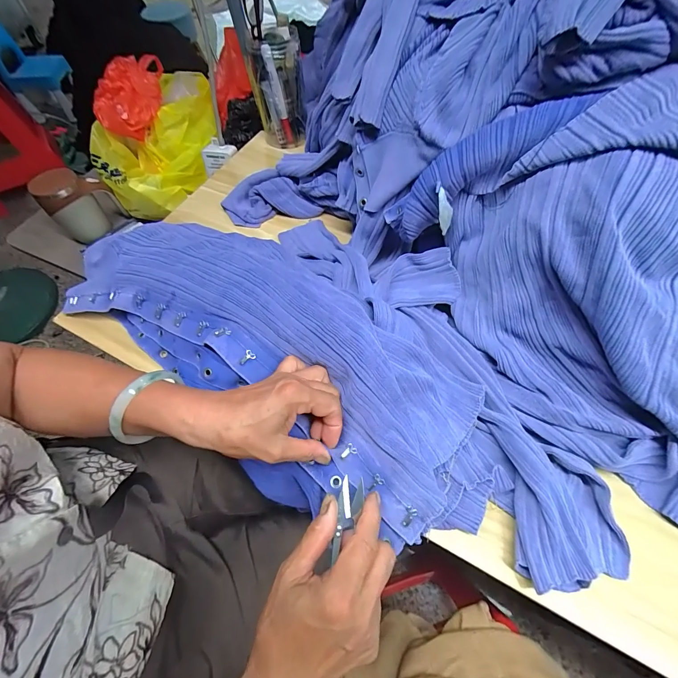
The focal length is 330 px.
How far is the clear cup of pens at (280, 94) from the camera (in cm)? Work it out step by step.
Opposite edges: (271, 27), (285, 148)
True span ≈ 20.9 cm
Apparent span = sqrt((285 - 271)^2 + (148 - 27)^2) = 122 px
Depth = focal length * true span / apparent span = 330 * 20.9 / 122 = 56.5 cm
